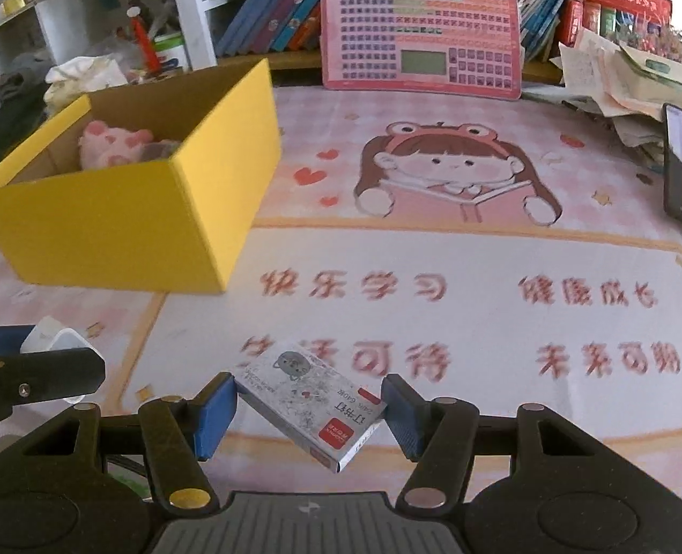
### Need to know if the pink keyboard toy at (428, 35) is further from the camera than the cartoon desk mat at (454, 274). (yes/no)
Yes.

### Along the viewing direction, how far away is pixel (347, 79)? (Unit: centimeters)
58.3

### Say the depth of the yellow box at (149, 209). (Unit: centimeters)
24.0

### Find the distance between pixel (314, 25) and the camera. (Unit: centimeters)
61.7

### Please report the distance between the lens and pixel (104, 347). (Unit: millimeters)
266

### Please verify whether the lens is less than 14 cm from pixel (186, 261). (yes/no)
No.

